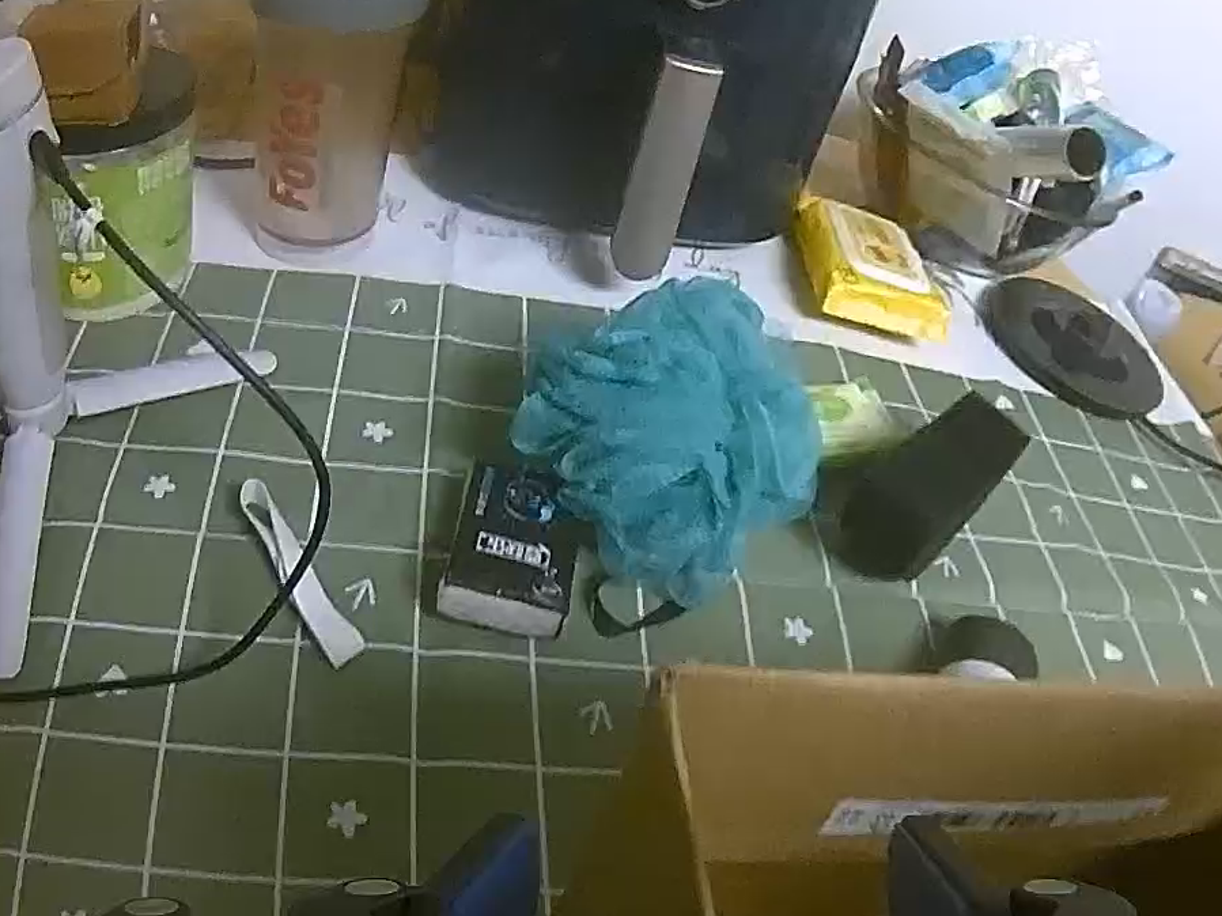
Using column numbers that increase to the right, is the column of the black air fryer the smaller number compared with the tape roll?
=> Yes
A pointer held at the black air fryer should indicate the tape roll. Which way in the image does it aim horizontally, left or right?
=> Right
Sweeping upward from the bottom border of the picture, would the teal bath pouf be reached after the tape roll?
=> Yes
If detections are sorted by top-left-origin y in descending order, which comes first, the tape roll or the black sponge?
=> The tape roll
Zoomed in at the top of this image and scrolling down, which of the black air fryer or the teal bath pouf comes into view first?
=> The black air fryer
If the photo were rotated 90 degrees clockwise, which would be further right: the black air fryer or the black sponge?
=> The black air fryer
